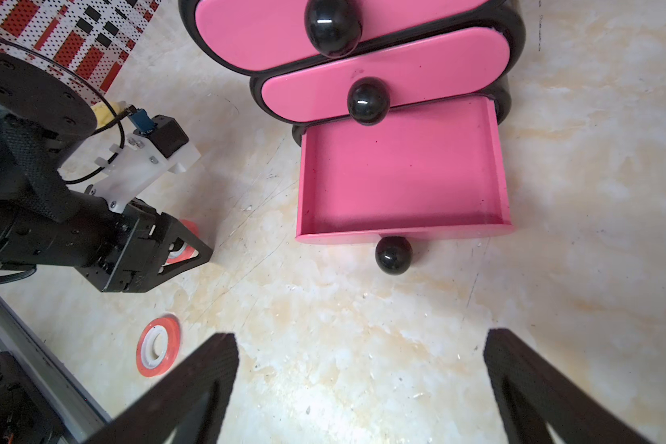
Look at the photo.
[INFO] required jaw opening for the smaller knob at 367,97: 30 mm.
